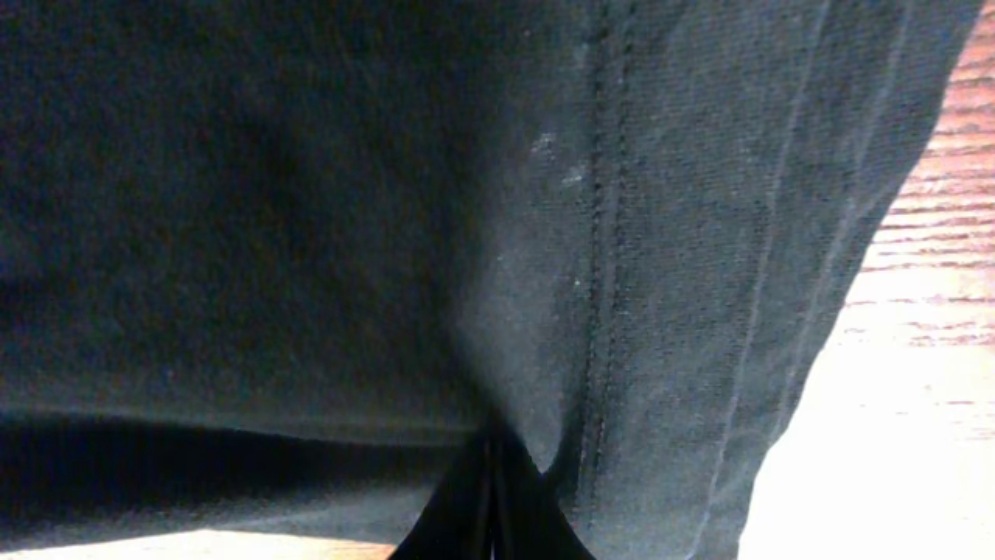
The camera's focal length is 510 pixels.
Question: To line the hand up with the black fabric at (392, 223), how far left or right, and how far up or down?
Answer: left 0.6 in, up 1.8 in

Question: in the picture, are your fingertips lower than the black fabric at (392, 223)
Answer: yes

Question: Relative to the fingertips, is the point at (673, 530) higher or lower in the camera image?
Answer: lower

